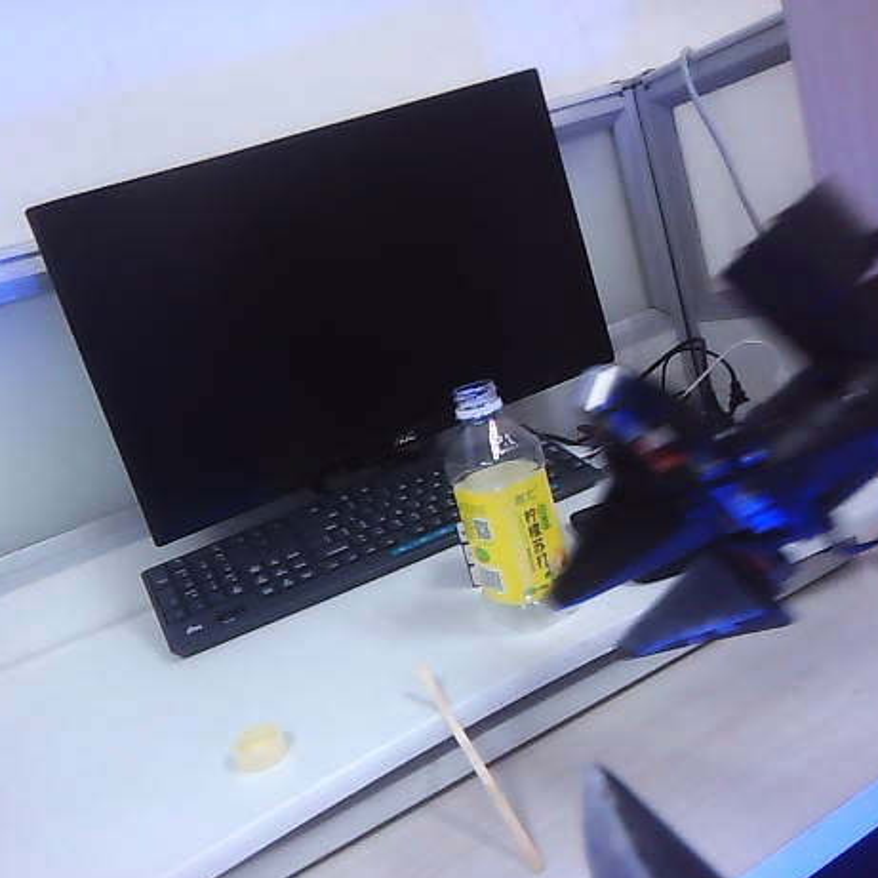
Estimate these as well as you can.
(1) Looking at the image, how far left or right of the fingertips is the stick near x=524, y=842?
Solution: Right: 11.1 cm
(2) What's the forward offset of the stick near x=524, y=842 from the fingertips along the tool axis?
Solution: 25.5 cm
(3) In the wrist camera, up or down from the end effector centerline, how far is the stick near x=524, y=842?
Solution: Down: 34.1 cm
